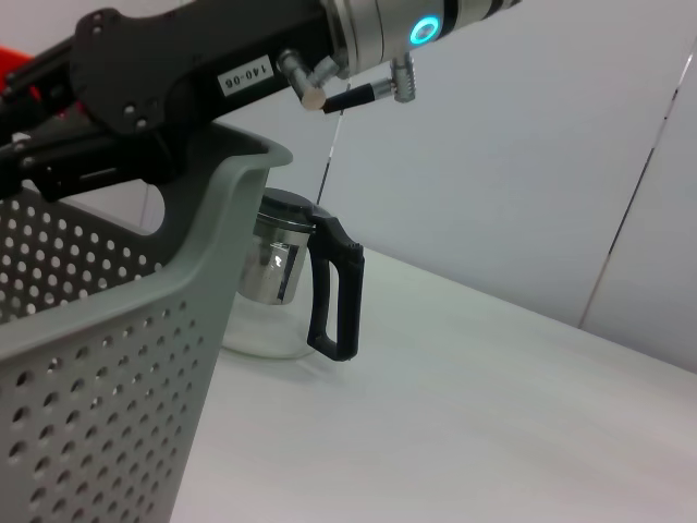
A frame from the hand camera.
What's the distance between the point at 649,479 and the point at 377,286? [millimeters] -> 355 millimeters
Assess if the point at 377,286 is at a larger distance from the camera than the point at 649,479. (Y/N) -> Y
Distance of the point at 620,60 from the lens? [millimeters] -> 783 millimeters
Check if the point at 295,503 is closer to camera than the point at 590,144. (Y/N) -> Y
